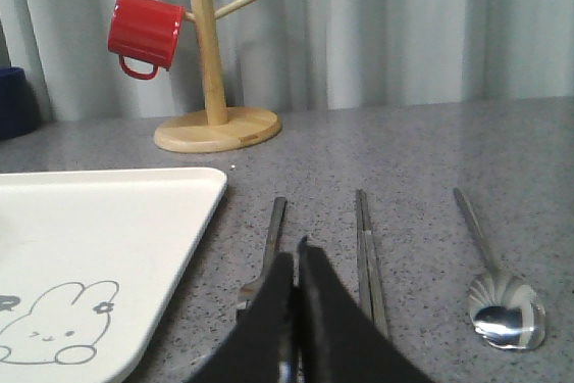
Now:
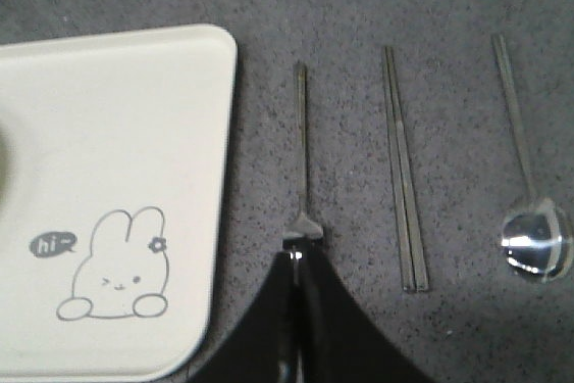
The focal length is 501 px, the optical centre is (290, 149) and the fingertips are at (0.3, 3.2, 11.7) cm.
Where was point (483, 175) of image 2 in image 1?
[449, 271]
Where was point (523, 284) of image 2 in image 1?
[495, 352]
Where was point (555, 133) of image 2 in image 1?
[516, 246]
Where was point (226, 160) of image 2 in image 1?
[194, 250]
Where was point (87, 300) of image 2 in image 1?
[6, 348]
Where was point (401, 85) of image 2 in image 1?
[372, 213]
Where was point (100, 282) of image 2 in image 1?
[29, 334]
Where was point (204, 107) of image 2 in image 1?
[185, 219]
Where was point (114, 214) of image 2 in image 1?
[68, 285]
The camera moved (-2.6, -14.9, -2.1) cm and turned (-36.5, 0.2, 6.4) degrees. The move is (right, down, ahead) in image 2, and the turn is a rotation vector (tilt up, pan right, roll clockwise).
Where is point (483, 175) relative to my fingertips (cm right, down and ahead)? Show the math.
Match in image 1: (449, 271)
Lens distortion: small
With the camera's turn undone = (449, 271) rotated by (36.5, -0.2, -6.4) degrees = (452, -82)
Parallax in y = -82 - 175 = -257 px
Pixels from centre = -82 - 149 = -231 px
Depth = (focal length * move down - pixels from centre * move ahead) / parallax = (501 * (-14.9) - (-231) * (-2.1)) / (-257) = (-7464.9 - 485.1) / (-257) = -7950 / (-257) = 30.9 cm
Right of the camera = (x - centre x) * depth / focal length = (483 - 290) * 30.9 / 501 = 11.9 cm
Down from the camera = (y - centre y) * depth / focal length = (175 - 149) * 30.9 / 501 = 1.6 cm
Offset = (right, down, depth) - fingertips = (11.9, 1.6, 30.9) - (0.3, 3.2, 11.7) = (11.6, -1.6, 19.2) cm
Would closing now pinch that exact spot? no
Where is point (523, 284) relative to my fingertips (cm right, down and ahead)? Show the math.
Match in image 1: (495, 352)
Lens distortion: small
With the camera's turn undone = (495, 352) rotated by (36.5, -0.2, -6.4) degrees = (489, -3)
Parallax in y = -3 - 284 = -287 px
Pixels from centre = -3 - 149 = -152 px
Depth = (focal length * move down - pixels from centre * move ahead) / parallax = (501 * (-14.9) - (-152) * (-2.1)) / (-287) = (-7464.9 - 319.2) / (-287) = -7784.1 / (-287) = 27.1 cm
Right of the camera = (x - centre x) * depth / focal length = (523 - 290) * 27.1 / 501 = 12.6 cm
Down from the camera = (y - centre y) * depth / focal length = (284 - 149) * 27.1 / 501 = 7.3 cm
Offset = (right, down, depth) - fingertips = (12.6, 7.3, 27.1) - (0.3, 3.2, 11.7) = (12.3, 4.1, 15.4) cm
Would closing now pinch that exact spot? no
